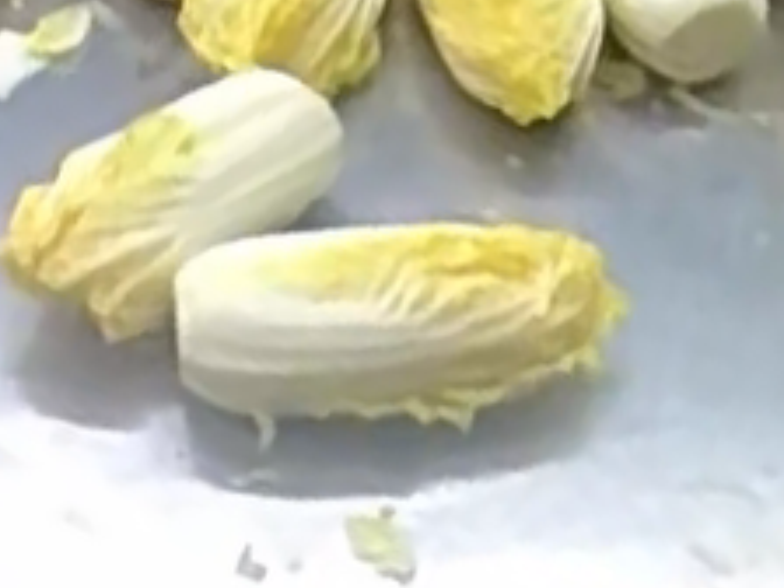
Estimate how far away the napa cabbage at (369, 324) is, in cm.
58.9
